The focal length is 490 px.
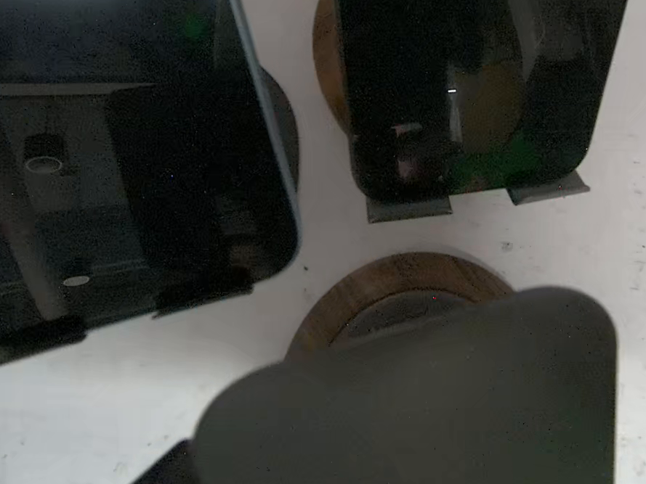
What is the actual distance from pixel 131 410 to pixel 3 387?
1.51 inches

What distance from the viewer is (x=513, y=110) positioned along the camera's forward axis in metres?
0.122

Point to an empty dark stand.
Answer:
[417,398]

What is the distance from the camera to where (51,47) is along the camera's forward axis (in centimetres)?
9.6

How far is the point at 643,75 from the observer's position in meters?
0.163

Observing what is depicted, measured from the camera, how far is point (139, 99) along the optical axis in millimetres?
101

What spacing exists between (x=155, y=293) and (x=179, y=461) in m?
0.036

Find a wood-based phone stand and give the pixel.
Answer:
(330, 35)

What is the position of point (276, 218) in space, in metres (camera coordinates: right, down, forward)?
(-0.009, -0.005, 0.115)

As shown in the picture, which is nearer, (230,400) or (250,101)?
(230,400)

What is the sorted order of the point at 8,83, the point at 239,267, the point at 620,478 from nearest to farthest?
the point at 8,83 → the point at 239,267 → the point at 620,478

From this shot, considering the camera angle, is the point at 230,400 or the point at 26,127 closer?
the point at 230,400

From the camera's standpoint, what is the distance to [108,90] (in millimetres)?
100

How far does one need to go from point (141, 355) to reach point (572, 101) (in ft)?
0.503

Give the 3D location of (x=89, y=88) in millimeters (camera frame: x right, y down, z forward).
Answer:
(-41, -27, 99)

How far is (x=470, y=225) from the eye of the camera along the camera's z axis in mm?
170

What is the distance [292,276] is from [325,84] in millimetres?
64

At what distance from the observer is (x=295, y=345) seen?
6.81 inches

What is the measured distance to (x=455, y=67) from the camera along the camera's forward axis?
0.114m
